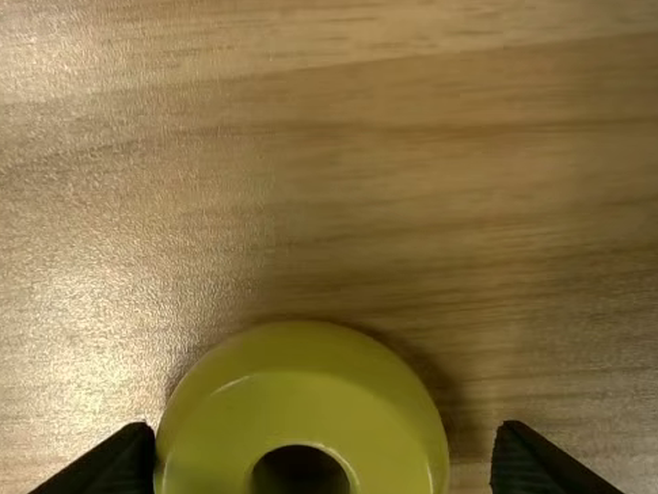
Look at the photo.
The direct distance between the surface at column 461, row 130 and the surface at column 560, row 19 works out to 2.3 cm.
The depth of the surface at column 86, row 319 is 9.7 cm.
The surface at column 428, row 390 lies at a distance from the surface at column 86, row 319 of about 6.5 cm.
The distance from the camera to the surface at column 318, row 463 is 9.6 cm.
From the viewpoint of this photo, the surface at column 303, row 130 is 9.0 cm away.
